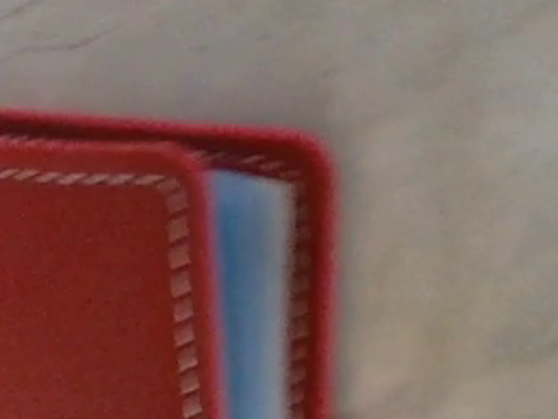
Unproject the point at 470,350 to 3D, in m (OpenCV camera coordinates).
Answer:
(0.022, 0.017, 0.100)

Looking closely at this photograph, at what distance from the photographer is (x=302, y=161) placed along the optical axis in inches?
3.88

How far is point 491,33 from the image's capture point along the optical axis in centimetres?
9.1

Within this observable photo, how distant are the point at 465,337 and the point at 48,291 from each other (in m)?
0.05

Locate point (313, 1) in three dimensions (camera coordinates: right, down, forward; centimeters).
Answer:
(0.4, -2.2, 9.7)

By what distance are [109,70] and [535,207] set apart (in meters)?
0.05

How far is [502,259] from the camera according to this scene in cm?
9.6

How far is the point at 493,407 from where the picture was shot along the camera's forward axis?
3.97 inches

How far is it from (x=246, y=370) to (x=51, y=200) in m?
0.03

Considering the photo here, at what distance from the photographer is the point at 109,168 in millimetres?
90

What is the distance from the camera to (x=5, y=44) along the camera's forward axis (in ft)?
0.38

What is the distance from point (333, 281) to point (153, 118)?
3.1 centimetres

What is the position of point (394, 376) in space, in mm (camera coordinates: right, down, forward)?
(14, 21, 105)

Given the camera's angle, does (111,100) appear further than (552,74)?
Yes

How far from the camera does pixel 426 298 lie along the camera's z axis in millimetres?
101

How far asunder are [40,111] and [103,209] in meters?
0.03

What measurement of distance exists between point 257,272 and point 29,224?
26 millimetres

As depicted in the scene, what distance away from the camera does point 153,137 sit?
0.346ft

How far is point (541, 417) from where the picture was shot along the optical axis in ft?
0.32
